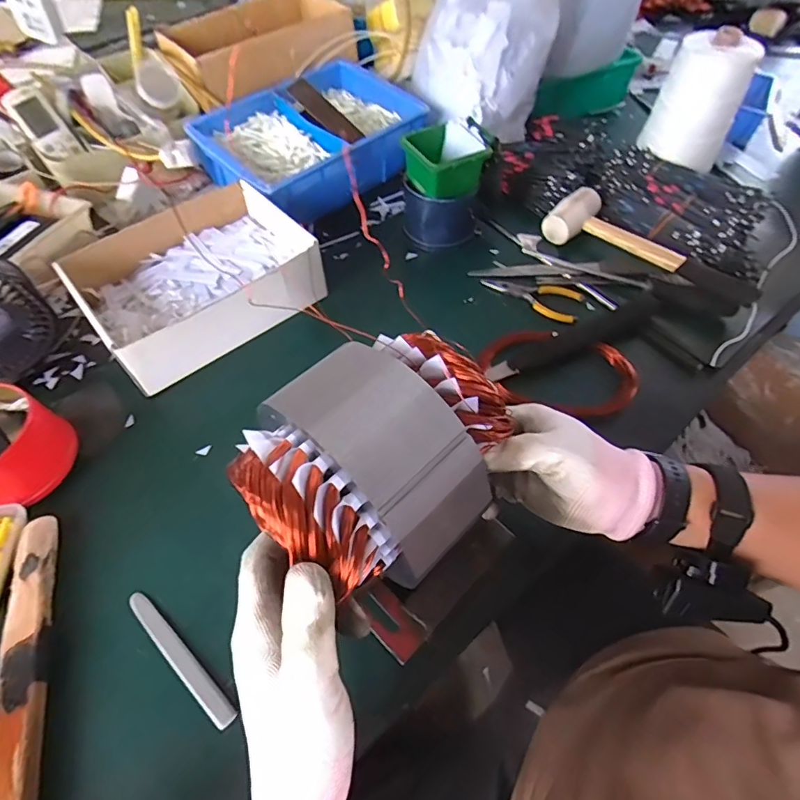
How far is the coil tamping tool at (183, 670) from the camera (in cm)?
36.9
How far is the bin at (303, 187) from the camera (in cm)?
71.2
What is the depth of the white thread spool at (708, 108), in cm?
69.4
